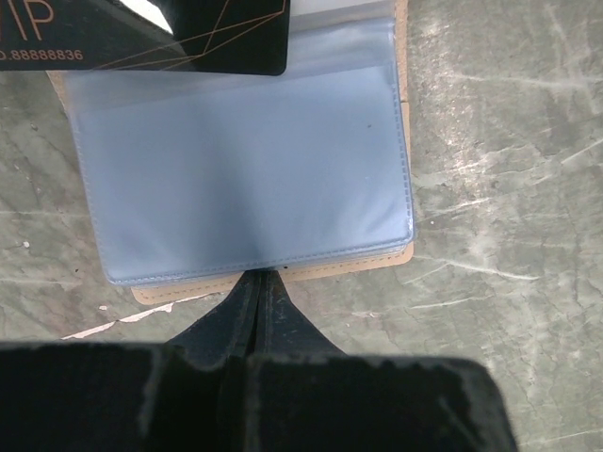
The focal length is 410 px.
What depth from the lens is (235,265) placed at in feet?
0.417

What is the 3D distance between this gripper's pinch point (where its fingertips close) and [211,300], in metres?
0.026

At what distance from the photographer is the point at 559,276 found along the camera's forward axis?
0.163 metres

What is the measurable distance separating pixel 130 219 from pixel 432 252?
10.7cm

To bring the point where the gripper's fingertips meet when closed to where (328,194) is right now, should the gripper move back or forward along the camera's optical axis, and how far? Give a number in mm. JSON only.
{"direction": "back", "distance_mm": 26}

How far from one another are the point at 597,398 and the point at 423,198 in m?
0.143

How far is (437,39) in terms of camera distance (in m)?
0.121

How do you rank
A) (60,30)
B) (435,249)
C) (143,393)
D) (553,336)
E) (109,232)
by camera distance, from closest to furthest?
(143,393) → (60,30) → (109,232) → (435,249) → (553,336)

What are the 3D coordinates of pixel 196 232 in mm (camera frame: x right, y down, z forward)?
(-32, 2, 124)

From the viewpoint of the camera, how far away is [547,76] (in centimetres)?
12.8

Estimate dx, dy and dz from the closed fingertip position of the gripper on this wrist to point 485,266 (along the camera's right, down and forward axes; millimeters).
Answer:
(84, -3, 10)

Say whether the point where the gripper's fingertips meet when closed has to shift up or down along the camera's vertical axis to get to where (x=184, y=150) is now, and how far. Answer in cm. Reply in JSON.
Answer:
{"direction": "up", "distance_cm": 4.0}

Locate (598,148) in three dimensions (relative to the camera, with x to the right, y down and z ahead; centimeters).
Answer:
(9.9, -2.6, 14.0)

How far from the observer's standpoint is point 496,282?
0.532 feet

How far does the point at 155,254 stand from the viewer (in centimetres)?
12.5

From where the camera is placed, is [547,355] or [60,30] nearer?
[60,30]

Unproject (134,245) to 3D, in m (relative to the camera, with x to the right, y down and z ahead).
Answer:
(-0.052, 0.006, 0.124)

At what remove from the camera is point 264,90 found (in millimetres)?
115

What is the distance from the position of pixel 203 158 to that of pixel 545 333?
158 millimetres

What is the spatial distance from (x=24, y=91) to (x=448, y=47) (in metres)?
0.129

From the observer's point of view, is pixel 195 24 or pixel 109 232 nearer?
pixel 195 24

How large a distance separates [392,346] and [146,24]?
147mm

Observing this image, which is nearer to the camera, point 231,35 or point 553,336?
point 231,35

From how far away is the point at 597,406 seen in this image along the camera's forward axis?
0.650 ft

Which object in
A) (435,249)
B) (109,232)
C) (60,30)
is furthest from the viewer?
(435,249)

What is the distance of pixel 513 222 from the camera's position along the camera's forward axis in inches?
5.94

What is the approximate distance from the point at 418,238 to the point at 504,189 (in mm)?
33
